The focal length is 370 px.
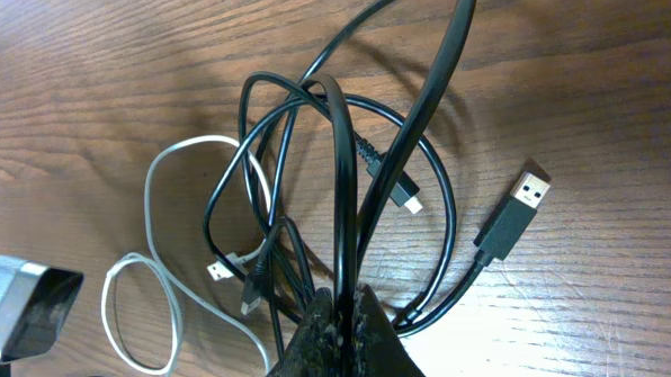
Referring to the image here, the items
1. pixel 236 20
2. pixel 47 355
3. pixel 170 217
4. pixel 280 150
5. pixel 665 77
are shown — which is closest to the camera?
pixel 665 77

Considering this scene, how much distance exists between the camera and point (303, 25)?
21.7 centimetres

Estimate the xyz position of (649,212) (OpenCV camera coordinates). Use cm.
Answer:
(12.5, 0.9, 14.4)

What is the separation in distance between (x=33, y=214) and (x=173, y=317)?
0.729 ft

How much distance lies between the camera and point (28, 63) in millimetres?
368

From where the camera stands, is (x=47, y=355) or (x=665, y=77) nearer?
(x=665, y=77)

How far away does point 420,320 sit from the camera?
18.3cm

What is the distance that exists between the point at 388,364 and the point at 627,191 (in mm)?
144

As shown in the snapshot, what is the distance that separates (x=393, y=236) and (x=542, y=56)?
108 mm

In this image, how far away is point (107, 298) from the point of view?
31.3 cm

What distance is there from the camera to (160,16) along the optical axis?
0.28 meters

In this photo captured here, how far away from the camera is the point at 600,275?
0.15 metres

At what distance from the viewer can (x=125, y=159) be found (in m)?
0.30

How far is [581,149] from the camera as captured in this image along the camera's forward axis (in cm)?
15.4

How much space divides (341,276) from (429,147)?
0.11 meters

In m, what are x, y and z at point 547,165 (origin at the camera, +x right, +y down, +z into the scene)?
(0.093, -0.010, 0.160)

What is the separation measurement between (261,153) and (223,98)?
5.1 centimetres

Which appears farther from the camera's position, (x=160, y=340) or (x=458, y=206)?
(x=160, y=340)

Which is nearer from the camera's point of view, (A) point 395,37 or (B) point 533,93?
(B) point 533,93

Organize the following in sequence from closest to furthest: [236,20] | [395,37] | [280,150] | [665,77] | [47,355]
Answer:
1. [665,77]
2. [395,37]
3. [280,150]
4. [236,20]
5. [47,355]

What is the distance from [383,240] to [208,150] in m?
0.14

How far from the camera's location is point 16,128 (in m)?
0.38

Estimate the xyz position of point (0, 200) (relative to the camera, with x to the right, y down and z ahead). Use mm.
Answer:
(-372, 14, 402)
